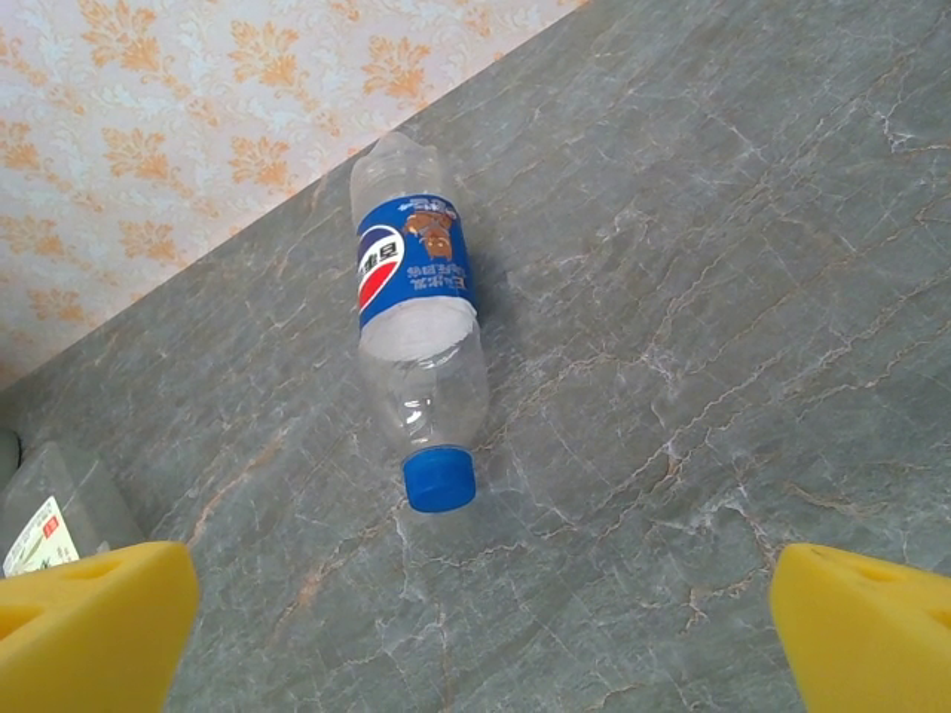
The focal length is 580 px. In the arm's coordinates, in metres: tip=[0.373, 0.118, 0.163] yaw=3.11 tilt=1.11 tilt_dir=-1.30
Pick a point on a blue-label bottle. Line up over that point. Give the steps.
Blue-label bottle: at (416, 312)
Where the gripper would land: (706, 649)
Error right in the picture ≈ -0.091 m
Error up in the picture ≈ 0.143 m
Picture right, in the arm's axes = (cos(yaw), sin(yaw)) = (cos(3.11), sin(3.11)) = (-1.000, 0.032)
Picture up, in the arm's axes = (-sin(yaw), cos(yaw)) = (-0.032, -1.000)
Move = error right · picture right + error up · picture up = -0.091 · (-1.000, 0.032) + 0.143 · (-0.032, -1.000) = (0.086, -0.146) m
Goal = tip + move = (0.373, 0.118) + (0.086, -0.146) = (0.459, -0.028) m
Length of the move = √(0.086² + (-0.146)²) = 0.169 m
Lined up to begin with (within 0.02 m)? 0.169 ≥ 0.02, so no
